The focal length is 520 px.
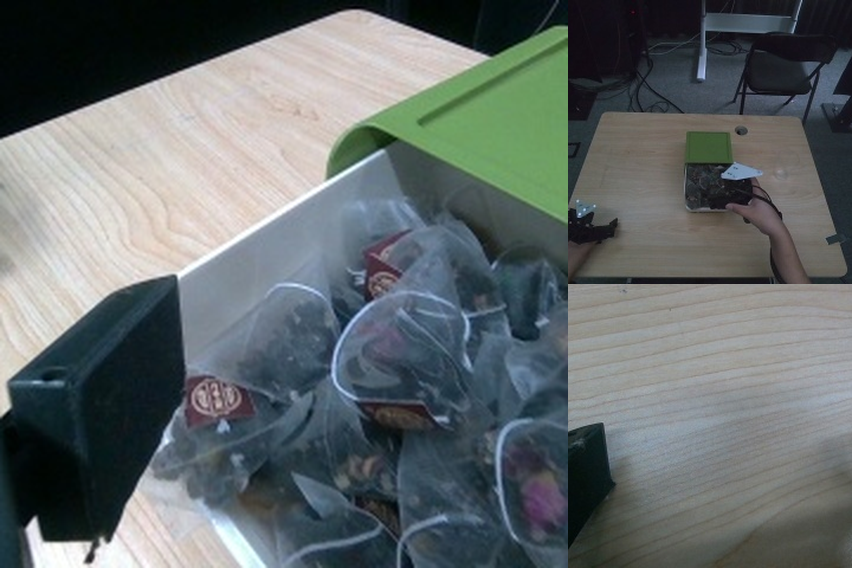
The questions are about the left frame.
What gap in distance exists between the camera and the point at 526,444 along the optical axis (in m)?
0.125

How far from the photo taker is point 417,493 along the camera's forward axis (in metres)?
0.140

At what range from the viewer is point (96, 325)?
7.7 centimetres

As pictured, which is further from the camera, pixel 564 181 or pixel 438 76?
pixel 438 76

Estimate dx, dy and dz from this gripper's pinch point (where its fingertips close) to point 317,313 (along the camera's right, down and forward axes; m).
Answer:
(-0.007, 0.003, 0.060)

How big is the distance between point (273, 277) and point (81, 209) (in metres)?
0.243

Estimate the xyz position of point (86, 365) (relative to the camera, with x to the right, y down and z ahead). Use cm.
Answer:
(-2.5, 1.0, 6.7)

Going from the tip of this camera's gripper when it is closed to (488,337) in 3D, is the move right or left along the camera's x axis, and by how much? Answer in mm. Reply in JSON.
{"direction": "right", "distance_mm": 41}

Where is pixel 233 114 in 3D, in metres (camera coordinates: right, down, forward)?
(-0.042, -0.143, 0.441)

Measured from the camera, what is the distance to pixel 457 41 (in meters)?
1.392

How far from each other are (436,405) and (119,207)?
0.971 feet

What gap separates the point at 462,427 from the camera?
5.35 inches

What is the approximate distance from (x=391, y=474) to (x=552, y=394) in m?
0.052

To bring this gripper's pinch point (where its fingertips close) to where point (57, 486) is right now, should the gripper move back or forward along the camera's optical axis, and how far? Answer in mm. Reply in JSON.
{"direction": "back", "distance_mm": 44}

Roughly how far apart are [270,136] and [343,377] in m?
0.310

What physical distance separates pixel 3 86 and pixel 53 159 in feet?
1.023

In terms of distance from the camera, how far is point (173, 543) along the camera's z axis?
0.686 feet

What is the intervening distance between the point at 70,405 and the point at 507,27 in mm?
1528

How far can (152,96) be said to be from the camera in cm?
47.6

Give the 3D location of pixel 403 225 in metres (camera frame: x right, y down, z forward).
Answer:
(0.043, -0.021, 0.182)

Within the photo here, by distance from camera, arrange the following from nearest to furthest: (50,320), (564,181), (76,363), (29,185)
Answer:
(76,363), (564,181), (50,320), (29,185)

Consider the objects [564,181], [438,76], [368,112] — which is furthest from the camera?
[438,76]

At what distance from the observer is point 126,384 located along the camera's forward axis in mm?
76

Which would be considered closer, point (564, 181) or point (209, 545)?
point (564, 181)

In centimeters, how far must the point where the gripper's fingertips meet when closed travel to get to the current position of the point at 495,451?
5.5

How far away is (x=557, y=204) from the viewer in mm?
135

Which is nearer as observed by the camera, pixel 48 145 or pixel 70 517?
pixel 70 517
